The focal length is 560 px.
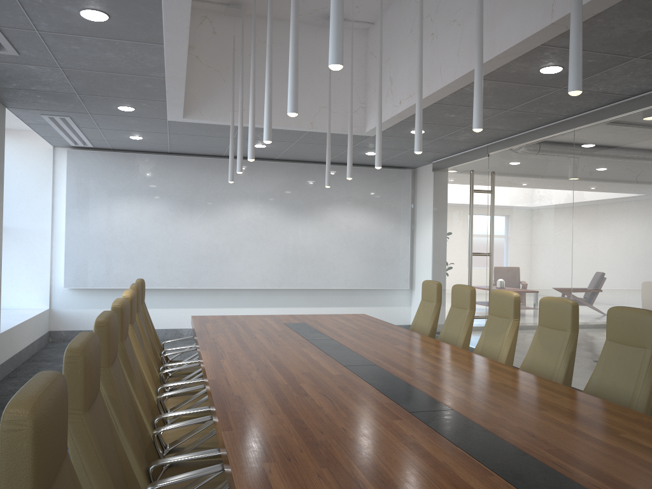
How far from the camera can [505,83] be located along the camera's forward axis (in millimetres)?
5766

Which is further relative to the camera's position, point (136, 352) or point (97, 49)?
point (97, 49)

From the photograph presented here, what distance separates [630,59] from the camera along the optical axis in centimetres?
499

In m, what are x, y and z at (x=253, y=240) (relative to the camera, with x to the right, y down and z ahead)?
(-1.39, -0.07, 10.87)

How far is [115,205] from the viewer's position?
402 inches

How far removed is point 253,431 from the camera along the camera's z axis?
2698 mm

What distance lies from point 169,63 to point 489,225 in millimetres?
5670

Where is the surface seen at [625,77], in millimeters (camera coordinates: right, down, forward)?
(2927, -1627, 5516)

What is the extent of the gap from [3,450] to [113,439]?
1.21m

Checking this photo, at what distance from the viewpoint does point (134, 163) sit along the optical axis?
1030cm

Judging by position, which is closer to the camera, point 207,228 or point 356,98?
point 356,98

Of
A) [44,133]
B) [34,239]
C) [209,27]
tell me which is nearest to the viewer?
[209,27]

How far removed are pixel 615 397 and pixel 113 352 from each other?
329 centimetres

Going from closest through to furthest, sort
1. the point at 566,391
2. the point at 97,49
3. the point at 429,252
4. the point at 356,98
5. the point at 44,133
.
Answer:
the point at 566,391, the point at 97,49, the point at 356,98, the point at 44,133, the point at 429,252

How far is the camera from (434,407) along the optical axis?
3.17 m

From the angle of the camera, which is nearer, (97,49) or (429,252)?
(97,49)

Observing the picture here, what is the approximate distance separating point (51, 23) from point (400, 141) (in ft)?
18.4

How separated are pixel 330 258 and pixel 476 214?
10.3ft

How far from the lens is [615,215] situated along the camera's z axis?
21.1ft

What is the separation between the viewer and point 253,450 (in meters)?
2.44

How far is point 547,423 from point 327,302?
8.63m

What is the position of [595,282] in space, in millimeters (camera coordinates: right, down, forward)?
(3203, 451, 6723)

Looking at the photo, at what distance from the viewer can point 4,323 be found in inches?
319
